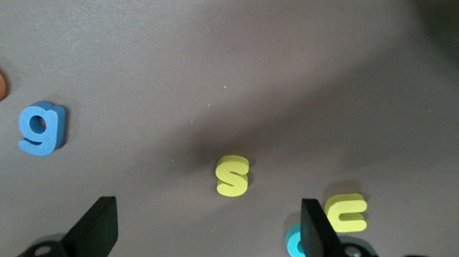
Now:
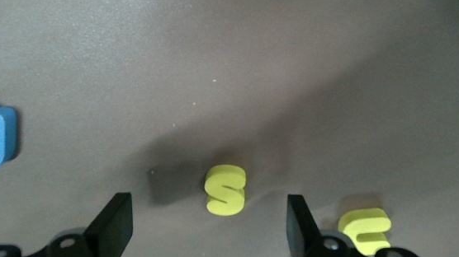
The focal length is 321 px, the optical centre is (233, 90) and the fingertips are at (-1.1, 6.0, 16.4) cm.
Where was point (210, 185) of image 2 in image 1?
[220, 171]
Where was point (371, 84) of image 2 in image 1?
[352, 89]
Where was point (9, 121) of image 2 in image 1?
[61, 117]
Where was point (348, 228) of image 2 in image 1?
[332, 208]
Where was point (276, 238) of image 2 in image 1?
[273, 218]
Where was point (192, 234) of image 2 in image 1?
[204, 212]
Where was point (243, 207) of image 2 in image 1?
[247, 189]
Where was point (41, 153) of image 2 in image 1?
[83, 143]
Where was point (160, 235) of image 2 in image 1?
[177, 213]
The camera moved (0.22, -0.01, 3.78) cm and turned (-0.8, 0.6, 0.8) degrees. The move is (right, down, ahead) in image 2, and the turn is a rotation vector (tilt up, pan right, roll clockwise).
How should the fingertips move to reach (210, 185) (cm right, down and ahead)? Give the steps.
In image 1: (220, 171)
Lens distortion: small
With the camera's turn undone = (220, 171) rotated by (0.8, -0.6, -0.8) degrees = (218, 166)
Shift in y = 166 - 185 = -19 px
Pixels from centre = 166 - 90 = 76 px
Depth = (focal length * move down - pixels from centre * move ahead) / shift = (321 * (-0.01) - 76 * 3.78) / (-19) = (-3.21 - 287.28) / (-19) = -290.49 / (-19) = 15.3 cm
Right of the camera = (x - centre x) * depth / focal length = (210 - 233) * 15.3 / 321 = -1.1 cm
Down from the camera = (y - centre y) * depth / focal length = (185 - 90) * 15.3 / 321 = 4.5 cm
Offset = (right, down, depth) - fingertips = (-1.1, 4.5, 15.3) - (-1.1, 6.0, 16.4) = (0.0, -1.5, -1.1) cm
Between the fingers? maybe
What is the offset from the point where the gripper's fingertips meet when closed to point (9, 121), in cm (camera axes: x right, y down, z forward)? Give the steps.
In image 1: (61, 117)
Lens distortion: small
With the camera's turn undone = (61, 117) rotated by (0.8, -0.6, -0.8) degrees = (57, 115)
Shift in x = 57 - 9 = 48 px
Pixels from centre = 57 - 233 = -176 px
Depth = (focal length * move right - pixels from centre * move ahead) / shift = (321 * 0.22 - (-176) * 3.78) / 48 = (70.62 - (-665.28)) / 48 = 735.9 / 48 = 15.3 cm
Right of the camera = (x - centre x) * depth / focal length = (9 - 233) * 15.3 / 321 = -10.7 cm
Down from the camera = (y - centre y) * depth / focal length = (121 - 90) * 15.3 / 321 = 1.5 cm
Offset = (right, down, depth) - fingertips = (-10.7, 1.5, 15.3) - (-1.1, 6.0, 16.4) = (-9.6, -4.5, -1.1) cm
Between the fingers? no
